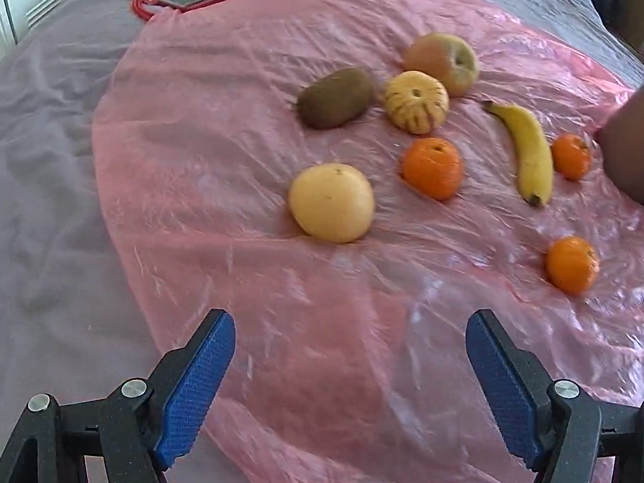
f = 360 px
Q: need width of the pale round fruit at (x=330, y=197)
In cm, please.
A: about 5.2 cm
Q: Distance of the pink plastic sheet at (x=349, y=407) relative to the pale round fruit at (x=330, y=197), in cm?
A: about 11.6 cm
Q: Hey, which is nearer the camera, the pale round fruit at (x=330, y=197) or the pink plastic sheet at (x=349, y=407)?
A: the pink plastic sheet
